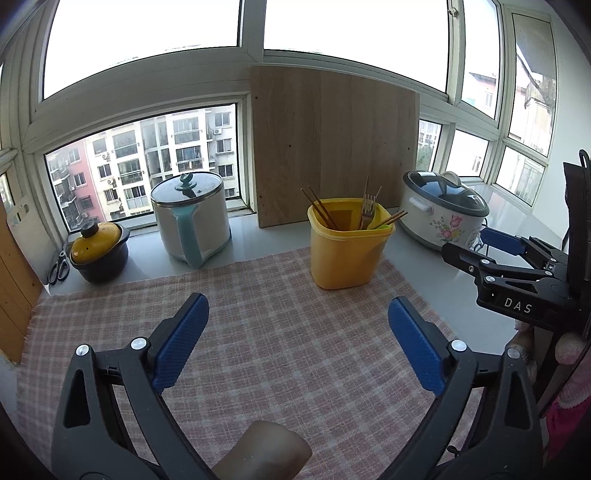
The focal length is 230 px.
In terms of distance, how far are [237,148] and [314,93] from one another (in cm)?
25.6

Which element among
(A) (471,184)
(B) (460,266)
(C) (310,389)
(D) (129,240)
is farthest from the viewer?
(A) (471,184)

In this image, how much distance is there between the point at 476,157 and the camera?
111.1 centimetres

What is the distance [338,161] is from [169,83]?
0.482m

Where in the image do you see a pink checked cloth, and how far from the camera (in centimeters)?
(277, 332), 34.3 centimeters

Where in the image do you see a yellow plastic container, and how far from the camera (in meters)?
[347, 255], 0.365 meters

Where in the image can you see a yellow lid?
(98, 255)

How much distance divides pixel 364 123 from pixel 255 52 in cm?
35.0

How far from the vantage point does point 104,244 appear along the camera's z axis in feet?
1.188

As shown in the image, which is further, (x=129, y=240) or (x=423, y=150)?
(x=423, y=150)

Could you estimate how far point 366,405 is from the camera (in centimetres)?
23.9

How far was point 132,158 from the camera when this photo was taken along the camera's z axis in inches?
19.24

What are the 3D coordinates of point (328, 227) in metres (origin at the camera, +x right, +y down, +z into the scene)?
(0.060, -0.011, 0.419)

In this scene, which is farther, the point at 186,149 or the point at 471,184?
the point at 471,184

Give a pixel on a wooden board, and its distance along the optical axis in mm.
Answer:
(332, 148), 569 mm

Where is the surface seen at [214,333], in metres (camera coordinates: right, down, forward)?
(-0.135, 0.164, 0.331)

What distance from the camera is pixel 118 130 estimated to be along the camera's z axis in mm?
425

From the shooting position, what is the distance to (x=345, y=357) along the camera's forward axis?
1.012ft

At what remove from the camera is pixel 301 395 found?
0.256 m

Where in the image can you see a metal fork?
(368, 212)

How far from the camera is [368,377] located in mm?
277

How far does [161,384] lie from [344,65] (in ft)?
2.516
